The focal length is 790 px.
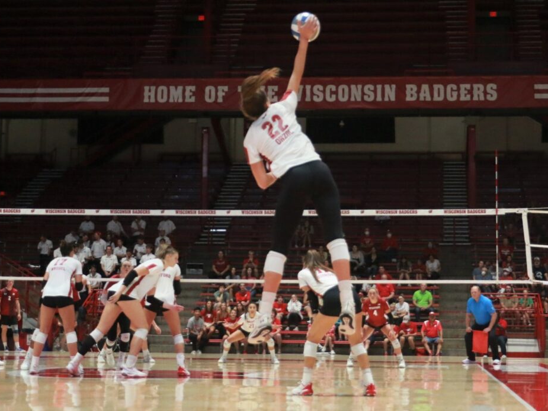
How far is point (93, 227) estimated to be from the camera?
2351cm

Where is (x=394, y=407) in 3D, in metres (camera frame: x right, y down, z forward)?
(0.98, 1.64, 6.45)

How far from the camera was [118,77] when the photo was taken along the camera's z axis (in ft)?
79.2

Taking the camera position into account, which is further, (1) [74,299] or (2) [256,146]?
(1) [74,299]

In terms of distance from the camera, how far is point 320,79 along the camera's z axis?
2138 centimetres

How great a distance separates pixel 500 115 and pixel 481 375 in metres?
12.9

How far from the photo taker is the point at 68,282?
10534 millimetres

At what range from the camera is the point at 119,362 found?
39.7 ft

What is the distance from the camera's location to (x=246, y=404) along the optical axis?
6.63 metres

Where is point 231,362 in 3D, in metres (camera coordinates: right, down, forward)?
(-0.76, 2.79, 14.09)

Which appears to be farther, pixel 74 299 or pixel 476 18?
pixel 476 18

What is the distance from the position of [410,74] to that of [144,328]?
650 inches

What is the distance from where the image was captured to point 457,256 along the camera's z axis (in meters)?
22.1

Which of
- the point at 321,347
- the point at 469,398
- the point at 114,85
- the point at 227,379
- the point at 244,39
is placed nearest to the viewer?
the point at 469,398

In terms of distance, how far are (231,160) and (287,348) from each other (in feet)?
37.7

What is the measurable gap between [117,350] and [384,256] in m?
7.45

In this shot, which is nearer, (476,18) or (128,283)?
(128,283)

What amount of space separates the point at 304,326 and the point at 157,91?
7.69 metres

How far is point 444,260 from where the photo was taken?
22113 millimetres

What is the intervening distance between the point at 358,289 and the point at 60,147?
575 inches

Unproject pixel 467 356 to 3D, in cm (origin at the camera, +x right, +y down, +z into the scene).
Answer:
(416, 326, 1721)

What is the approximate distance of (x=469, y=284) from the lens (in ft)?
67.1

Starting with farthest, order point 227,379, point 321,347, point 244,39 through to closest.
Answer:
point 244,39 → point 321,347 → point 227,379
